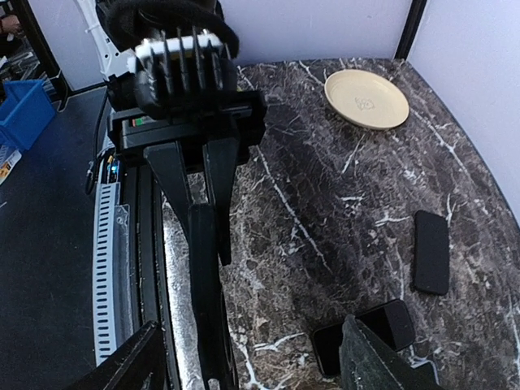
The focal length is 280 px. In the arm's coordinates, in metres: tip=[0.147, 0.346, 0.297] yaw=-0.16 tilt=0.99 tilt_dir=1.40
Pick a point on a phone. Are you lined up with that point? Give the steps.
Phone: at (431, 278)
Going straight down, the gripper lands at: (251, 345)
Error right in the picture ≈ 0.286 m
Error up in the picture ≈ 0.073 m
Picture right, in the arm's axes = (cos(yaw), sin(yaw)) = (cos(-0.16), sin(-0.16)) = (0.987, -0.159)
Picture up, in the arm's axes = (-sin(yaw), cos(yaw)) = (0.159, 0.987)
Move = error right * picture right + error up * picture up = 0.286 * (0.987, -0.159) + 0.073 * (0.159, 0.987) = (0.294, 0.027) m
New position = tip + move = (0.147, 0.346) + (0.294, 0.027) = (0.441, 0.373) m
Distance to move = sqrt(0.294^2 + 0.027^2) = 0.295 m
Lined up (within 0.02 m)? 0.295 >= 0.02, so no
